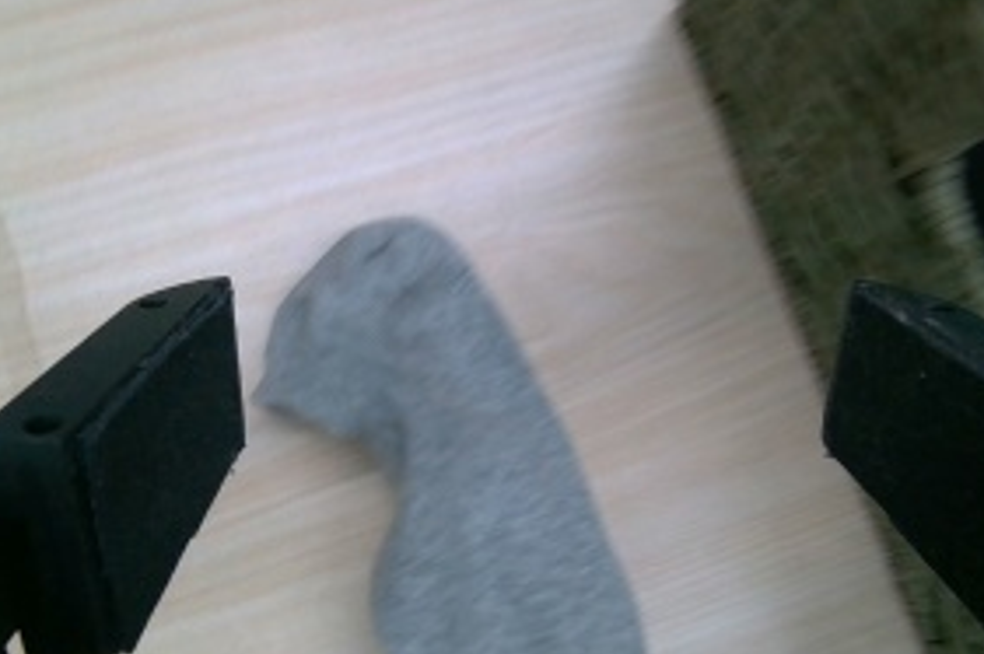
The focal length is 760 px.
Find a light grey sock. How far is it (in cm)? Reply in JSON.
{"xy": [506, 610], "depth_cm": 19.1}
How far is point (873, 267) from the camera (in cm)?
17.7
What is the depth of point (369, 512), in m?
0.204
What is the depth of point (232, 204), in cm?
21.8
